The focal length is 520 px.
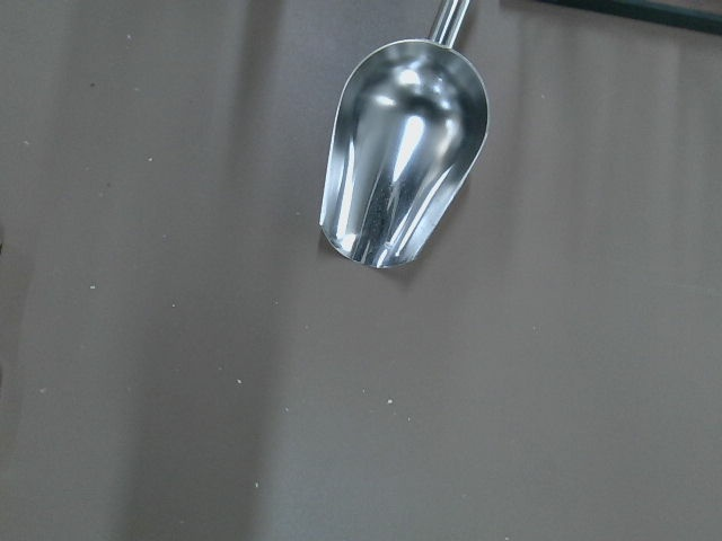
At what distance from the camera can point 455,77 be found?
33.7 cm

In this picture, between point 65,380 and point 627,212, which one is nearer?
point 65,380

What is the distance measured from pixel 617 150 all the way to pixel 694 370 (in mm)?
166

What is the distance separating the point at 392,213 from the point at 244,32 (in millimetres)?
171

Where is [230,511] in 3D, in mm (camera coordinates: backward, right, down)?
(-344, -87, 160)

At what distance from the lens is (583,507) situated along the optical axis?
1.166 feet

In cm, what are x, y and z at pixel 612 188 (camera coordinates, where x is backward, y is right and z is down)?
(-37.7, 18.0, -5.8)

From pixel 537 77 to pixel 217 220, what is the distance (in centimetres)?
25.3

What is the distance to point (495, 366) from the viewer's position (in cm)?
36.1

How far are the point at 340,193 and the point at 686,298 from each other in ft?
0.846

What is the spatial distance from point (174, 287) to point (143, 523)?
0.155 m

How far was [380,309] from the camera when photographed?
1.185 feet

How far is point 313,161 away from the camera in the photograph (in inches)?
14.50

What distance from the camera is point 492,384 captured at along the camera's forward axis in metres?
0.360

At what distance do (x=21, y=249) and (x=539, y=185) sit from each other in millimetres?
362

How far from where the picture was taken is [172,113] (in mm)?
367

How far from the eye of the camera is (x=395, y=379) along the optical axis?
14.06 inches

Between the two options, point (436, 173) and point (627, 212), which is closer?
point (436, 173)

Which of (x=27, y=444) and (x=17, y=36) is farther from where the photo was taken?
(x=17, y=36)

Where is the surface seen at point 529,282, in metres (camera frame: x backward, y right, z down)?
(-0.368, 0.118, 0.010)

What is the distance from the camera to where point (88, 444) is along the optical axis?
343mm
